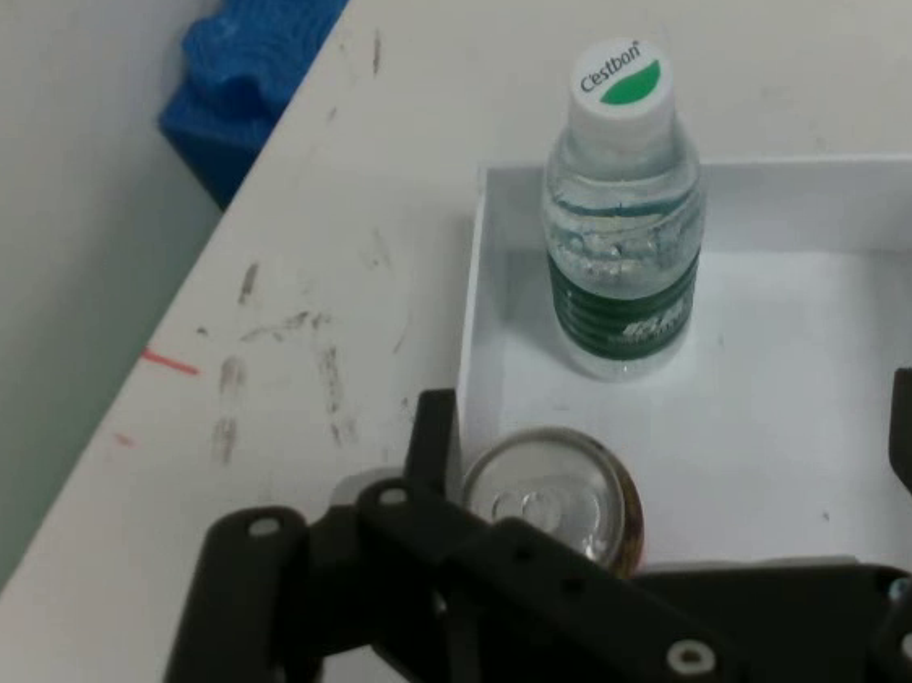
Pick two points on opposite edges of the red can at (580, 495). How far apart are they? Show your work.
Actual size ≈ 5.4 cm
Opposite edges: (482, 455), (641, 520)
Size in pixels = √((641 - 482)² + (520 - 455)²) = 172 px
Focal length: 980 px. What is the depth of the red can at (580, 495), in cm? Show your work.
Depth = focal length · actual size / size in pixels = 980 · 5.4 / 172 = 30.8 cm
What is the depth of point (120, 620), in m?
0.424
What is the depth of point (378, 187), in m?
0.511
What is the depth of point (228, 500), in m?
0.442
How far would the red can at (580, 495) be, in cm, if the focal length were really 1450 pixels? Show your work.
Depth = focal length · actual size / size in pixels = 1450 · 5.4 / 172 = 45.5 cm
